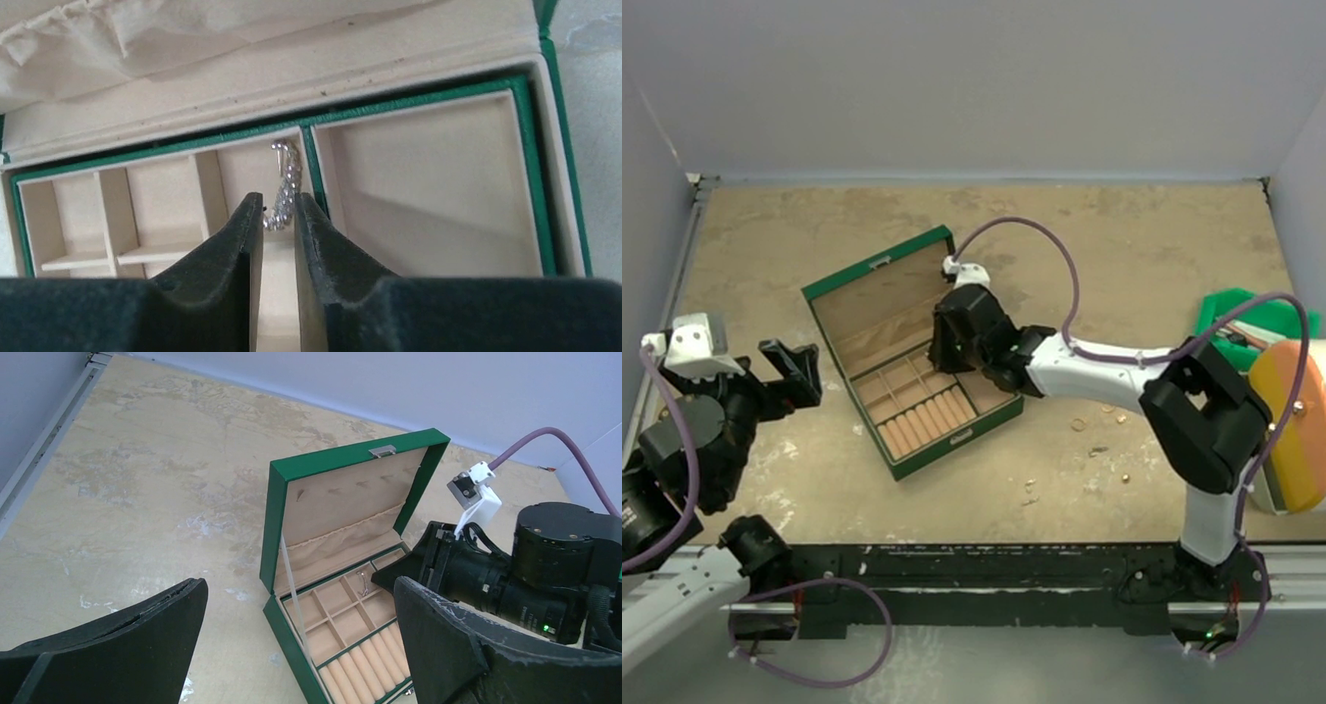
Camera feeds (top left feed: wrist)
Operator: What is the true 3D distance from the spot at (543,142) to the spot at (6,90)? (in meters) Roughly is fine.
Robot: 0.18m.
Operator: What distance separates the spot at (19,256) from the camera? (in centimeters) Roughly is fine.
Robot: 20cm.
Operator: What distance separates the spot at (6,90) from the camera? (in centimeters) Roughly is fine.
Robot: 15cm.
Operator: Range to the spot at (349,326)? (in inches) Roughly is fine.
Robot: 2in.
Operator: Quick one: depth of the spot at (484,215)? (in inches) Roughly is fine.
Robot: 6in.
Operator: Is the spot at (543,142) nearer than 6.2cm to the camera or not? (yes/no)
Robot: No.
